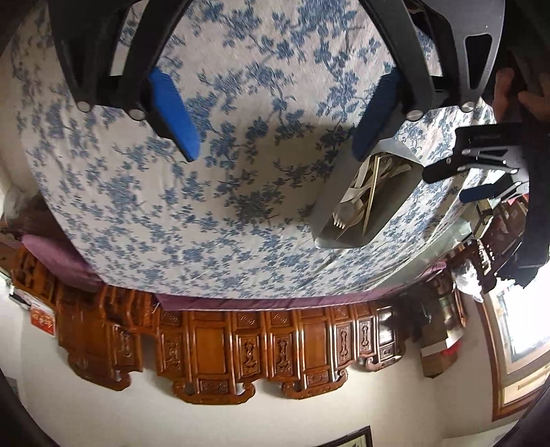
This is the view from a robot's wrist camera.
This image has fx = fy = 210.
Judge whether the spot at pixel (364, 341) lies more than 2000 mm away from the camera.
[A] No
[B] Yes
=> [A] No
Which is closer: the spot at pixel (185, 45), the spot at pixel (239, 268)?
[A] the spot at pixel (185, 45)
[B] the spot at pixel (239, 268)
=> [A] the spot at pixel (185, 45)
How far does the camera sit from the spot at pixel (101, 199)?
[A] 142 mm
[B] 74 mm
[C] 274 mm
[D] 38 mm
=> [C] 274 mm
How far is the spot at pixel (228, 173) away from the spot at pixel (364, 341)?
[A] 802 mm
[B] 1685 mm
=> [B] 1685 mm
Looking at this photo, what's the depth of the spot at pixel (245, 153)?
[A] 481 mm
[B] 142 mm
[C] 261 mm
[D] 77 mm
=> [C] 261 mm
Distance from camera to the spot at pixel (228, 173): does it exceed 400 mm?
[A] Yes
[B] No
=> [B] No
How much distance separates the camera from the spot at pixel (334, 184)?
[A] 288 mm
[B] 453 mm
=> [A] 288 mm
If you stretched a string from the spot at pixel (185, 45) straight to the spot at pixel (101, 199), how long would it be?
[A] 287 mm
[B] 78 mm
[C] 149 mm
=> [A] 287 mm
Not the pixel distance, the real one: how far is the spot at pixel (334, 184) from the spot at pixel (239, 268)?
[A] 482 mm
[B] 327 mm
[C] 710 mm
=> [B] 327 mm
